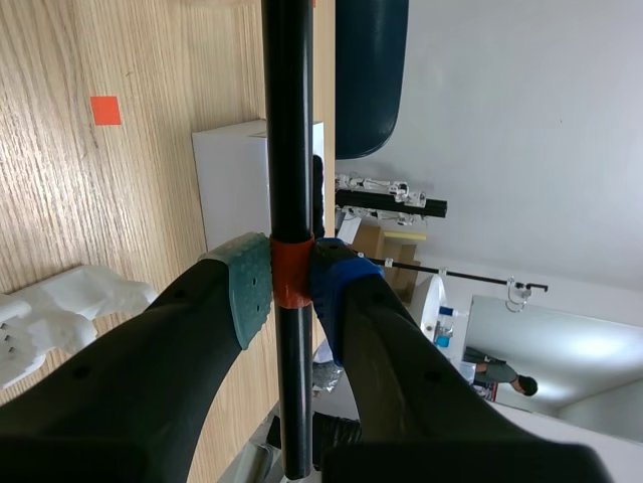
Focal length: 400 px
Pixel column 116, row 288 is 33mm above the table.
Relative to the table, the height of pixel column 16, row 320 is 24mm.
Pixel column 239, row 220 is 45mm above the table.
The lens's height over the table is 254mm.
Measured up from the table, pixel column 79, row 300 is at 21mm.
